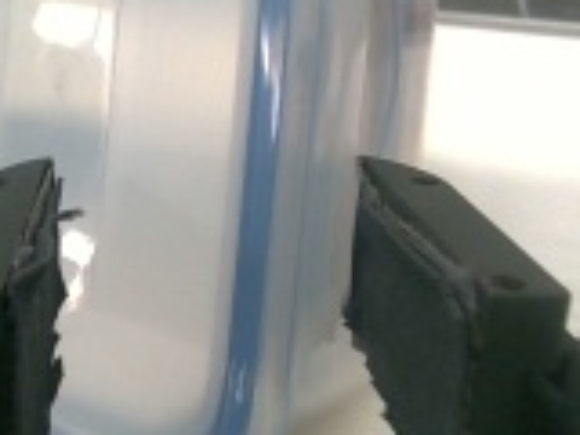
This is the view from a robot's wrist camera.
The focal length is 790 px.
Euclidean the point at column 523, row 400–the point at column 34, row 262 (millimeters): 47
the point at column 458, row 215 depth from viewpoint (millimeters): 90
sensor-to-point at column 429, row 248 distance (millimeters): 84
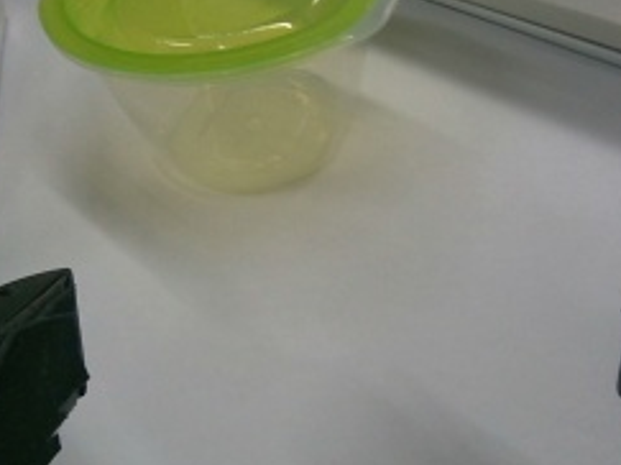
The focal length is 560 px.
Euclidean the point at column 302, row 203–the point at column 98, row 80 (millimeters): 123
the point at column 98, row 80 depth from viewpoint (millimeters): 246
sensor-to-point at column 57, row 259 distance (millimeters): 185
